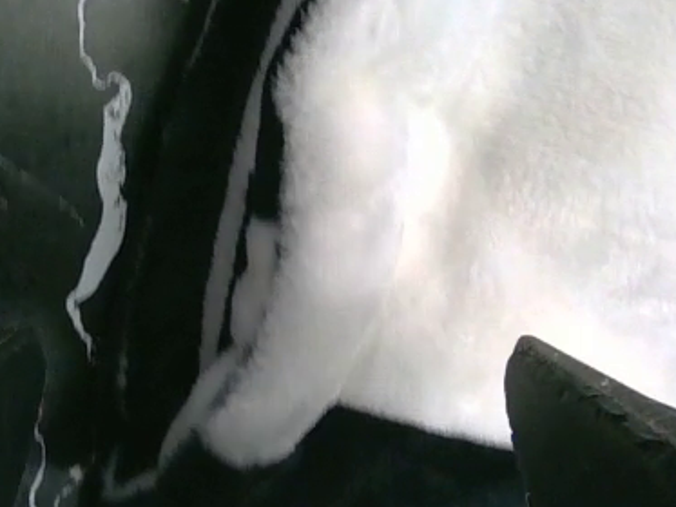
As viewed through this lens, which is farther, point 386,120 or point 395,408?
point 395,408

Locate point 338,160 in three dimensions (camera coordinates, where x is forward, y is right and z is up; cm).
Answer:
(13.6, 0.0, 1.6)

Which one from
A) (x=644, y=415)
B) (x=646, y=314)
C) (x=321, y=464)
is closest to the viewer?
(x=644, y=415)

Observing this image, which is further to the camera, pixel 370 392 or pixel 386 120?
pixel 370 392

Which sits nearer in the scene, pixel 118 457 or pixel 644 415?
pixel 644 415

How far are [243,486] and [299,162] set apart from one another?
65 millimetres

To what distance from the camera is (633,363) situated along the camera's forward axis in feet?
0.643

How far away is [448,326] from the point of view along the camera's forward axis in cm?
17.2

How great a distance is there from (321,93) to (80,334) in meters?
0.079

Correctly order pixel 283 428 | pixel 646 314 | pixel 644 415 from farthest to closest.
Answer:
pixel 646 314
pixel 283 428
pixel 644 415

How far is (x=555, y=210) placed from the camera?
0.582ft

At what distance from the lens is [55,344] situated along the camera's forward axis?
16.6 centimetres

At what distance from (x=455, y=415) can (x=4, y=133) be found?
112mm

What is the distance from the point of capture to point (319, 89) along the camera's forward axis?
5.19 inches

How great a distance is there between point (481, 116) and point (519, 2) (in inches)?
0.92

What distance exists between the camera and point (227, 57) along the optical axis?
0.163 m

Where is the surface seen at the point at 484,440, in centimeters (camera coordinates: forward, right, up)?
(18.0, 3.3, -4.2)

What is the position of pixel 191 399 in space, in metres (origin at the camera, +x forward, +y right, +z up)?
(0.149, -0.028, -0.028)

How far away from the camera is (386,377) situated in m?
0.168

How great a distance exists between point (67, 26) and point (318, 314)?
7.3 centimetres

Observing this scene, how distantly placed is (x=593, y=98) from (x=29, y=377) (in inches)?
5.14

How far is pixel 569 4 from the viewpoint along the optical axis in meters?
0.163

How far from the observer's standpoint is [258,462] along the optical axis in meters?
0.147
